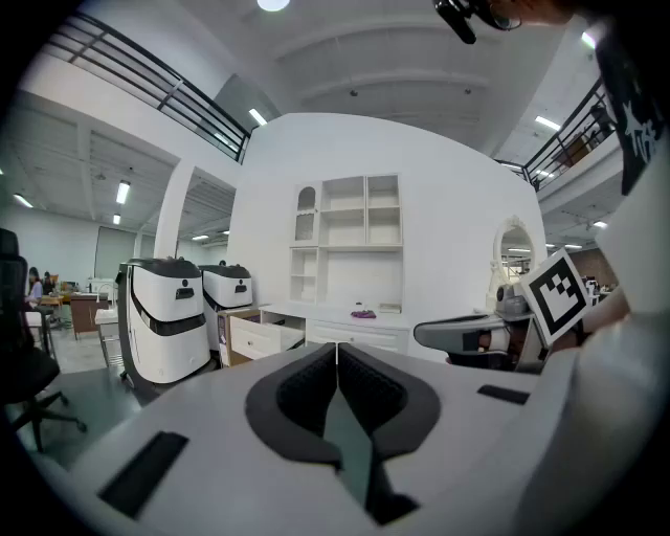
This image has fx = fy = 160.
Give me the depth of the spot at pixel (410, 160). (in feet) Reply in plain English.
The estimated depth of the spot at pixel (410, 160) from the camera is 4.5ft.
Give me the depth of the spot at pixel (447, 179). (in feet) Reply in plain English.
The estimated depth of the spot at pixel (447, 179) from the camera is 4.1ft.
Give me the depth of the spot at pixel (327, 315). (in feet) Reply in plain English.
The estimated depth of the spot at pixel (327, 315) from the camera is 3.3ft.
